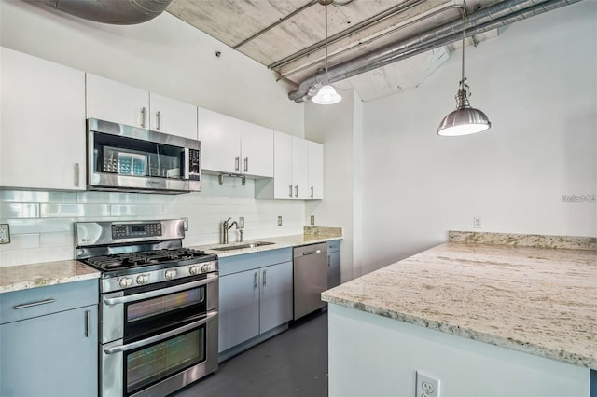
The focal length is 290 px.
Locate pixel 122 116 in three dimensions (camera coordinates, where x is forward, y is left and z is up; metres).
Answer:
(2.04, 1.25, 0.58)

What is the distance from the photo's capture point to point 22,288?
1.41 m

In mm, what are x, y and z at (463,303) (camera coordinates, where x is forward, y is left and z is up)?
(1114, -637, -406)

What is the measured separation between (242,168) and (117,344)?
1.74m

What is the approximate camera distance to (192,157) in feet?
7.94

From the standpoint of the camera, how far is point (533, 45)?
2.80 metres

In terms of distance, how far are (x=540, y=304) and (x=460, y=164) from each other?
2.35 metres

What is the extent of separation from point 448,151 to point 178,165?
111 inches

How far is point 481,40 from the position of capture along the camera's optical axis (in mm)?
3018

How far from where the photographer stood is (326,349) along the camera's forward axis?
8.73 ft

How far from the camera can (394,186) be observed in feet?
11.8

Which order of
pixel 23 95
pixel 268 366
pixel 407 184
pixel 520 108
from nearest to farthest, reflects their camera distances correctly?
pixel 23 95, pixel 268 366, pixel 520 108, pixel 407 184

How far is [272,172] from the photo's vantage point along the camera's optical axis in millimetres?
3254

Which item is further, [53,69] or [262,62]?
[262,62]

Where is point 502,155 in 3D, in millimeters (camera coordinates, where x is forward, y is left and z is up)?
(2924, -2068, 440)

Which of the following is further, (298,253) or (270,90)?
(270,90)

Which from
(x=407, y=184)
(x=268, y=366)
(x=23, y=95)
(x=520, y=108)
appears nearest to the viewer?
(x=23, y=95)

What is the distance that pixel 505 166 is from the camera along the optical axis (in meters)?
2.91

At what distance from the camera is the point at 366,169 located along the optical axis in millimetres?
3834

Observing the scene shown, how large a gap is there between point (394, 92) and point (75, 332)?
3.77 metres

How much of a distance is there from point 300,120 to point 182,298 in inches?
116

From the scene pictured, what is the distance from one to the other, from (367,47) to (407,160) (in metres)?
1.36

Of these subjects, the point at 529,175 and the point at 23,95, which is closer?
the point at 23,95
